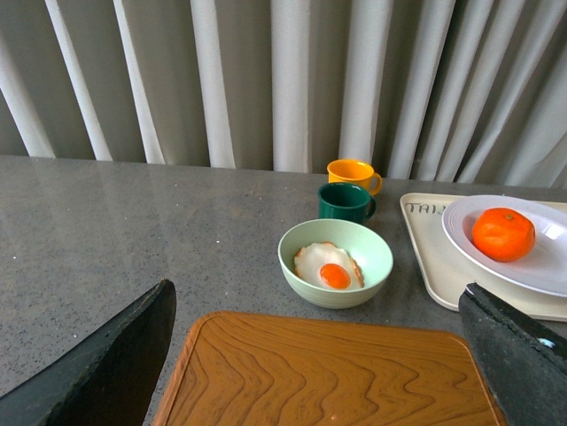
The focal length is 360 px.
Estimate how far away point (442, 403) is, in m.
0.302
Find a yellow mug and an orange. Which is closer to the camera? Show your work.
Yellow mug: pixel (361, 177), depth ≈ 60.3 cm
Orange: pixel (502, 232), depth ≈ 45.4 cm
Comparison: 45.4 < 60.3
Closer: orange
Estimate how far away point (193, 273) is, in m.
0.453
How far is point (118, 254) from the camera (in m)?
0.486
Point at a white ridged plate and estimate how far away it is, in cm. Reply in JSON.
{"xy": [540, 271], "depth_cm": 46.6}
